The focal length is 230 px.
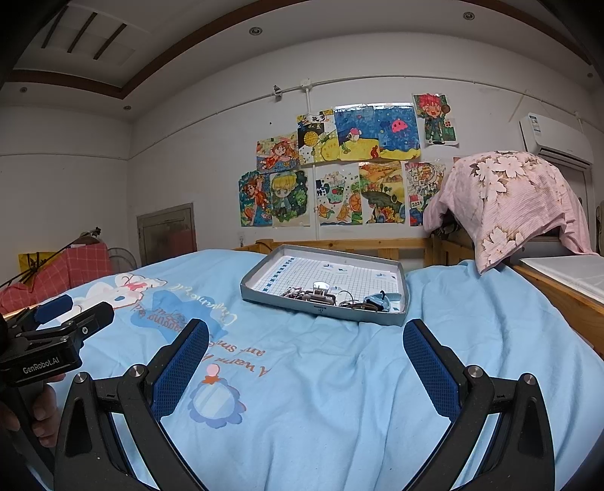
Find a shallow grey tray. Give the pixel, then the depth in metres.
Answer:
(325,314), 0.431 metres

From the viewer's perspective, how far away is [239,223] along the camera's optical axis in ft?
5.100

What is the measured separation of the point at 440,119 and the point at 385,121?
354 mm

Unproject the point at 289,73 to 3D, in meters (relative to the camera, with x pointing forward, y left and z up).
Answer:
(1.260, 0.101, 1.269)

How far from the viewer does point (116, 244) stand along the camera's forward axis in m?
1.907

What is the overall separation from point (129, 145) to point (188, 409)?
9.742ft

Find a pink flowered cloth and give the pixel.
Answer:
(510, 204)

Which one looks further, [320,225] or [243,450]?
[320,225]

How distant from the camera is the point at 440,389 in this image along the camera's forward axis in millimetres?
65

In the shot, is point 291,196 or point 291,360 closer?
point 291,360

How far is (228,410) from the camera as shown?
18.3cm

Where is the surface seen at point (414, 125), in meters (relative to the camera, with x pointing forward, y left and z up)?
(1.094, -0.646, 0.756)

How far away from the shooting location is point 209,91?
4.852 feet

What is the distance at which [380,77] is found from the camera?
109.0 cm

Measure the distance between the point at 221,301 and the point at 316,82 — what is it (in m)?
1.472

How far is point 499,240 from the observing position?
1.310ft

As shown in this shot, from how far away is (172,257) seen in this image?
6.077 ft

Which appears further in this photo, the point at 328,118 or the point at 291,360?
the point at 328,118

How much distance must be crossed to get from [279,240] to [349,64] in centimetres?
129.3
